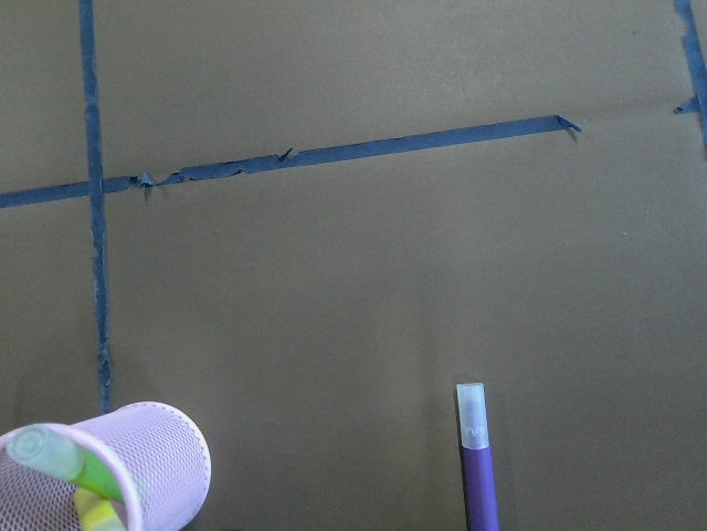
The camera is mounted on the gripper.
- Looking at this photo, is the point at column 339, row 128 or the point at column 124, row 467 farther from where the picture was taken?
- the point at column 339, row 128
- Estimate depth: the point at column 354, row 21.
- 0.343 meters
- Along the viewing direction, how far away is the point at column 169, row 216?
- 0.337 meters
